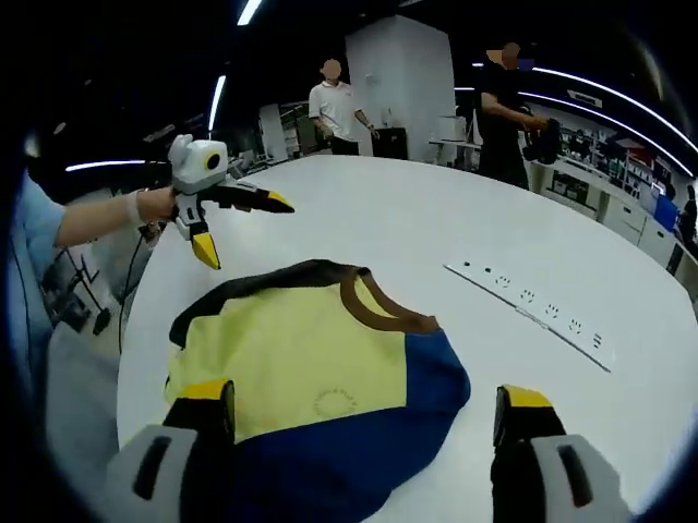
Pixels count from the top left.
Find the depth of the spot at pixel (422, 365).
roughly 7.7 inches
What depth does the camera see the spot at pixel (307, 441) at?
roughly 4.8 inches
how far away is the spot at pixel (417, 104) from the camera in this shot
roughly 79.2 inches
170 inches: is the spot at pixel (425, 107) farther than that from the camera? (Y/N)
N
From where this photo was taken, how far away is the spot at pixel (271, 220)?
roughly 21.8 inches
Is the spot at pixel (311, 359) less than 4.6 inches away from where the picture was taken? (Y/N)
N
